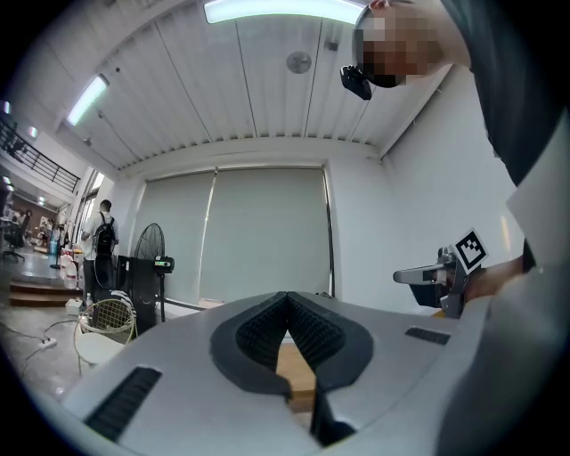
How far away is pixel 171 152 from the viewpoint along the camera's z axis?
1739 mm

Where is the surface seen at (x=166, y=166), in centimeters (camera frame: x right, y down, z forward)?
(-197.8, -101.4, 173.1)

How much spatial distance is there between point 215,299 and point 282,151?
2.172 m

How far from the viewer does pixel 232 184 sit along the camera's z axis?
6.131 ft

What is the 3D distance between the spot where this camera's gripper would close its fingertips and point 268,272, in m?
1.569

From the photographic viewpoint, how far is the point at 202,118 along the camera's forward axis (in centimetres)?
132.4

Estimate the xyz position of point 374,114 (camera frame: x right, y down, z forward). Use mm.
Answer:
(1180, -1472, 1247)

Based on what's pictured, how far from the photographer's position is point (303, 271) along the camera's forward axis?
1596 mm

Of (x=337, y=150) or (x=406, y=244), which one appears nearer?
(x=406, y=244)

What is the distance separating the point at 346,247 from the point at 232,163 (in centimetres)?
197.2

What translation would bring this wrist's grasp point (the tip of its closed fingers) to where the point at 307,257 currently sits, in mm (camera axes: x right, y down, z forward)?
(286, 334, 1527)

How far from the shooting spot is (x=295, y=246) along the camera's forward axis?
1.668m

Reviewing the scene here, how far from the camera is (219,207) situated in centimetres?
177.7

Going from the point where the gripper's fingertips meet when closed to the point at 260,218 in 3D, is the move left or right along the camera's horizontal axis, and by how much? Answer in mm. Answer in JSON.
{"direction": "left", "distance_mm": 319}

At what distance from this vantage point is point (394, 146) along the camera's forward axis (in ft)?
4.997

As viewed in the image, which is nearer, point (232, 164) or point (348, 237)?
point (348, 237)

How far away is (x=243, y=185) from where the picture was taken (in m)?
1.865

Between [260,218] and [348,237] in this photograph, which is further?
[260,218]

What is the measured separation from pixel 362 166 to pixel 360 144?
40.5cm

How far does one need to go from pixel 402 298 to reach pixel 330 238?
1284 millimetres

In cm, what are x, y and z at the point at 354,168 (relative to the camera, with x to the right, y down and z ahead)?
(101.6, -84.7, 173.9)

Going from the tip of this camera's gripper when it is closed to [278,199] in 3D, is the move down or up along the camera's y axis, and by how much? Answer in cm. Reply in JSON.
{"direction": "up", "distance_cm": 42.3}

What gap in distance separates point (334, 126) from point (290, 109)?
64.5 cm

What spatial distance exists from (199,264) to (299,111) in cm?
233.7

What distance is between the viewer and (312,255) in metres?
1.647
